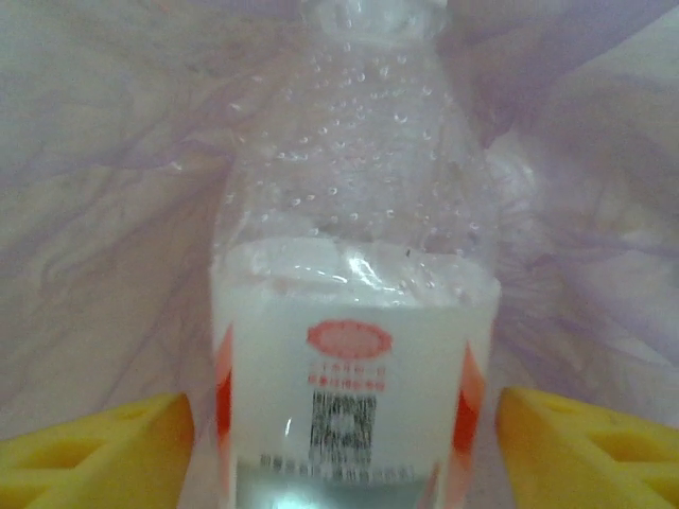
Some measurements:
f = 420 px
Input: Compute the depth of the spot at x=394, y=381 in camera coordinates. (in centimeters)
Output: The spot at x=394, y=381 sits about 7.4cm away.
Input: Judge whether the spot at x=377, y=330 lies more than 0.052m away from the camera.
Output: yes
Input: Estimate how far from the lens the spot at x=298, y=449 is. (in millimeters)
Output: 74mm or so.
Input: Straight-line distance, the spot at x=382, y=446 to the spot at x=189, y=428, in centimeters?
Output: About 4.6cm, straight-line.
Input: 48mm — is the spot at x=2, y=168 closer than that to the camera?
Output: no
